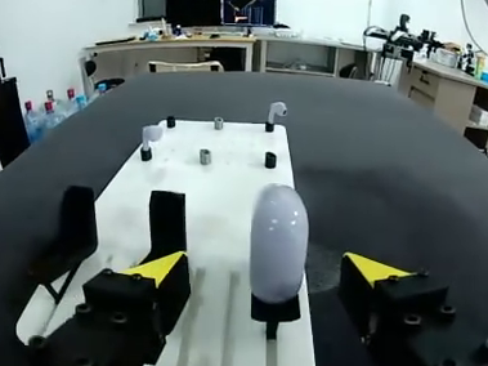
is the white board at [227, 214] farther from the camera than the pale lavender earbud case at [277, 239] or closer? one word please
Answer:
farther
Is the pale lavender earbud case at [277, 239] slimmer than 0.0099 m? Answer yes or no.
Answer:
no
